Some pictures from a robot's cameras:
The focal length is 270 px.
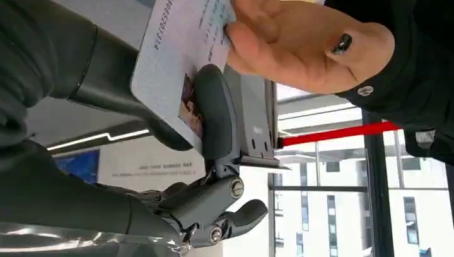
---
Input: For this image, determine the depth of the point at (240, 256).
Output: roughly 10.7 feet
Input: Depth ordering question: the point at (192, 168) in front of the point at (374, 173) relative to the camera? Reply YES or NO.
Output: NO
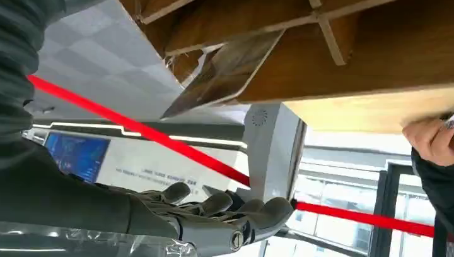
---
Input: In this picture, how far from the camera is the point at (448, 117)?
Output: roughly 1.3 feet
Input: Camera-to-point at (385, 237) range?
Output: roughly 9.7 feet
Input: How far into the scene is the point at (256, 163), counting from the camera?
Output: roughly 4.2 feet
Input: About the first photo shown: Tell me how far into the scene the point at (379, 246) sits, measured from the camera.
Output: roughly 9.4 feet
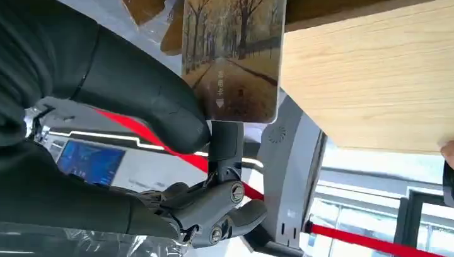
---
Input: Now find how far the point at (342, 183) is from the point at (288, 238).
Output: roughly 8.1 feet
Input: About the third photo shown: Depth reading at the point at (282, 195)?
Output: roughly 3.9 feet
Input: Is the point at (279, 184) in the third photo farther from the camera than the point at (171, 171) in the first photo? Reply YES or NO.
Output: NO
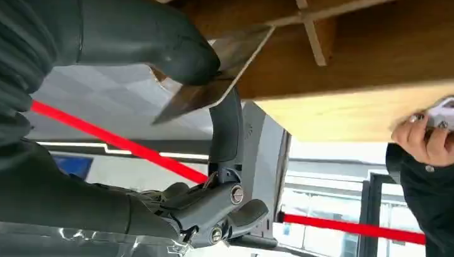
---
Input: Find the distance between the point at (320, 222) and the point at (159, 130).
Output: roughly 9.2 feet
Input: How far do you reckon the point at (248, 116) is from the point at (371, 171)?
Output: roughly 7.9 feet
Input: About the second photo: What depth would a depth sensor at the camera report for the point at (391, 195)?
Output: roughly 10.4 feet
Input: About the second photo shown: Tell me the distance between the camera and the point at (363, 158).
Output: roughly 10.7 feet
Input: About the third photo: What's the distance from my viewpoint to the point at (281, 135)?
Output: roughly 4.4 feet
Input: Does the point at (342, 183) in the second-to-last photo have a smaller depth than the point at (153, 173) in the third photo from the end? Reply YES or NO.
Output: YES
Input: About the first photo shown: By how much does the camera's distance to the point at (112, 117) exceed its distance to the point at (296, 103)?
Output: roughly 3.0 feet
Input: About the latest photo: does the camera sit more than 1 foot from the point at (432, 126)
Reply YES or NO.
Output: YES
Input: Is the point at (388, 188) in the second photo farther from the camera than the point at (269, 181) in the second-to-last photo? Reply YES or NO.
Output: YES
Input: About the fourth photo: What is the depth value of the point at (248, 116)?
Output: roughly 4.7 feet
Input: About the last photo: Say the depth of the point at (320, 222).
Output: roughly 4.7 feet
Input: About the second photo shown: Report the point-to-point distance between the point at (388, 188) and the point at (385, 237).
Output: roughly 1.9 feet
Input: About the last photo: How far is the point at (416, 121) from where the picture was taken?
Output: roughly 1.4 feet
